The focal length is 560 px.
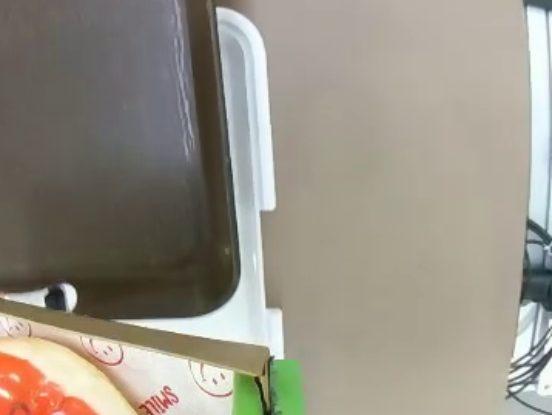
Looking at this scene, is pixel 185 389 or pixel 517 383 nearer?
pixel 185 389

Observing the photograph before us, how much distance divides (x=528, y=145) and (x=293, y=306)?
279 millimetres

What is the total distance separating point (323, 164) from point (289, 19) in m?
0.135

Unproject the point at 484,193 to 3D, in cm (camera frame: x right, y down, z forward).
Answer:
(20.1, -1.4, 51.4)

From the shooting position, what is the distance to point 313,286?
21.34 inches

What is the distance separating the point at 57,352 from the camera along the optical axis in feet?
0.505

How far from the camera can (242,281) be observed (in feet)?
1.767

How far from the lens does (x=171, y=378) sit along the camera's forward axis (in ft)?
0.497

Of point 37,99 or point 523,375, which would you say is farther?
point 523,375

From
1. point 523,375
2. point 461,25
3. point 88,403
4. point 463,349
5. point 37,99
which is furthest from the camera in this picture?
point 523,375

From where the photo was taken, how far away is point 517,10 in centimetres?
47.0

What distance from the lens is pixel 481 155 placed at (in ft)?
1.656

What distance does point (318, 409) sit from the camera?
1.894ft

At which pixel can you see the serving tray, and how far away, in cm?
(13,70), 30.9 cm

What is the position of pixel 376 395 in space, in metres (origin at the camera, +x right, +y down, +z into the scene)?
(0.111, 0.200, 0.571)

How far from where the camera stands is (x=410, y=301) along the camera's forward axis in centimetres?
54.3

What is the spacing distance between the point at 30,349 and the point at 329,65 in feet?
1.301

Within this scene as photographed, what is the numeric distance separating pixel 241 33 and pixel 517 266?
34.9 cm
